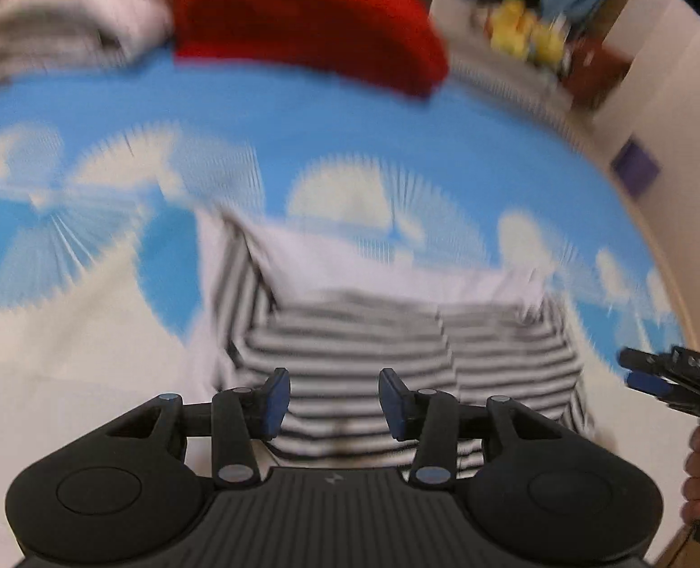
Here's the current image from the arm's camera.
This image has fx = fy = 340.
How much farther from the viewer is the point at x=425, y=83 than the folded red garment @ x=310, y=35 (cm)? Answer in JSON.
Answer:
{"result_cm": 11.1}
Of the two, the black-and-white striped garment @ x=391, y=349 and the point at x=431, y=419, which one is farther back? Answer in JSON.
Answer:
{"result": "black-and-white striped garment @ x=391, y=349"}
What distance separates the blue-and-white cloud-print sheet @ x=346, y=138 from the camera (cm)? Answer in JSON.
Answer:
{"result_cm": 49.1}
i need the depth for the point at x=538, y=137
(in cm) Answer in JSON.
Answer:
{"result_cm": 88.5}
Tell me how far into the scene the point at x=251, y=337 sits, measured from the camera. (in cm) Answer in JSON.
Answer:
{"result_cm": 26.5}
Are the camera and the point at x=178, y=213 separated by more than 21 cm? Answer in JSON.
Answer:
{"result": true}
